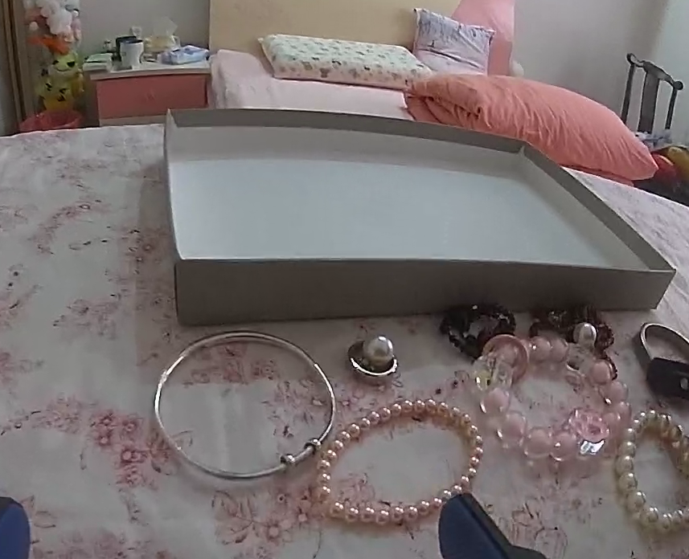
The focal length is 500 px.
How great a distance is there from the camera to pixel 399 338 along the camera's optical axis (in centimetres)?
22.6

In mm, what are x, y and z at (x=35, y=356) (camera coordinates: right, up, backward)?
(-126, -29, -173)

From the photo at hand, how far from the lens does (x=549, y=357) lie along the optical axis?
23.5 centimetres

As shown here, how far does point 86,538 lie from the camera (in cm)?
12.0

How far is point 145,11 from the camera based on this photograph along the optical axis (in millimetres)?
1823

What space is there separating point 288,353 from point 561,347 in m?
0.14

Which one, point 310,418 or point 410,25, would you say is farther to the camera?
point 410,25

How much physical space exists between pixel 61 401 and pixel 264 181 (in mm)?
208

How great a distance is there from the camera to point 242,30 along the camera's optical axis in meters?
1.95

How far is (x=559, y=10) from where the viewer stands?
2.32 metres

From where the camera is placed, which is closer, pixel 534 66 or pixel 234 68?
pixel 234 68

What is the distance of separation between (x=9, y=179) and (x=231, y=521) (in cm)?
30.4

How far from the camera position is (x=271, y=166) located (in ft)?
1.15

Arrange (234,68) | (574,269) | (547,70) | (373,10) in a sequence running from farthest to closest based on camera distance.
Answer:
(547,70)
(373,10)
(234,68)
(574,269)

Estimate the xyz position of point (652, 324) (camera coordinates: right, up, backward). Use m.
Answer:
(0.209, -0.019, -0.284)

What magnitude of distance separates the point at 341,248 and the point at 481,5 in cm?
243.9

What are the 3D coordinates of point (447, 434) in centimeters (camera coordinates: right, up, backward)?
(4.2, -5.9, -18.6)

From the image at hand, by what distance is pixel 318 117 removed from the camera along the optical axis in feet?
1.24

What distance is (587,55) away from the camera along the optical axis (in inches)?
99.18

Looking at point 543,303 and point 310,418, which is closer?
point 310,418

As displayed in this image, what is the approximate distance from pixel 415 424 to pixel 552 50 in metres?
2.93

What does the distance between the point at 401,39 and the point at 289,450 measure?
235.1 centimetres

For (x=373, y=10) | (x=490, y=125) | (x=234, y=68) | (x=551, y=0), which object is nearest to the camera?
(x=490, y=125)
